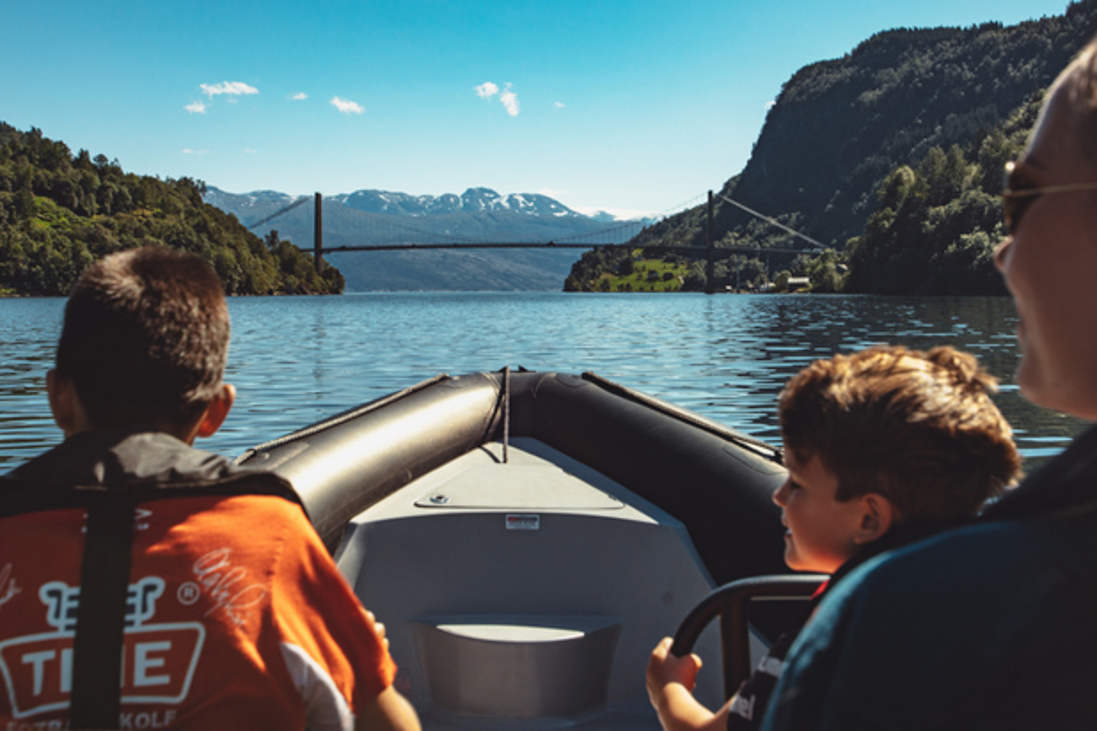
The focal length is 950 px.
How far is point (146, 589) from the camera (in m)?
2.567
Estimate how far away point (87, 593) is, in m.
2.564
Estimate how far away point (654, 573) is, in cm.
300.6
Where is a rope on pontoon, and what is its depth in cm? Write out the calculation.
Location: (341, 417)
Endpoints: (235, 460), (449, 377)
Apparent size = √((449 - 235)² + (460 - 377)²) = 230 px
Physical size ≈ 75.0 cm
Depth = focal length × physical size / apparent size = 950 × 75.0 / 230 = 309.8 cm
